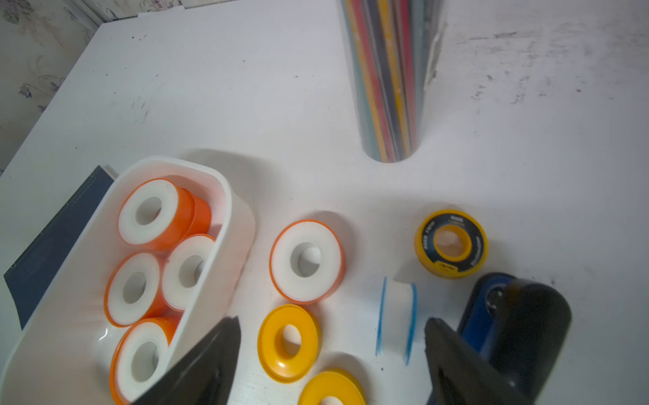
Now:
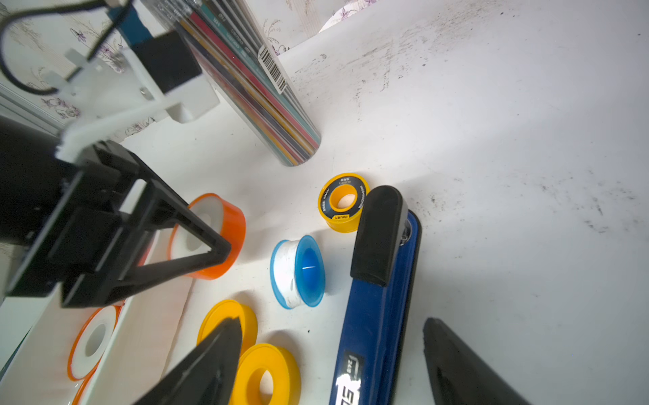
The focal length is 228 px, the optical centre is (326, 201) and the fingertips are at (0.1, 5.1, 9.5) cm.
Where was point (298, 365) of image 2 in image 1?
[367, 399]
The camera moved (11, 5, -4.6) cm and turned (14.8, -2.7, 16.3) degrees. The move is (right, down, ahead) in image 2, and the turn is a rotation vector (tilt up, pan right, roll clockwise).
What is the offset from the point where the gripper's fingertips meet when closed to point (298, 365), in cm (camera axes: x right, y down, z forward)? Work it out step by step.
Same point in image 1: (367, 399)
Lens distortion: small
With the camera's turn undone = (367, 399) rotated by (-14.8, 2.7, -16.3) degrees = (477, 509)
Parallax in x = 477 - 298 = 179 px
Pixels from centre = 477 - 326 = 151 px
Depth = (focal length * move right - pixels from centre * move ahead) / parallax = (228 * 11 - 151 * (-4.6)) / 179 = (2508 - (-694.6)) / 179 = 3202.6 / 179 = 17.9 cm
Right of the camera: about -2.2 cm
Down from the camera: about 12.0 cm
Offset = (right, down, depth) - fingertips = (-2.2, 12.0, 17.9) - (0.1, 5.1, 9.5) = (-2.3, 6.9, 8.4) cm
Would closing now pinch that exact spot? no
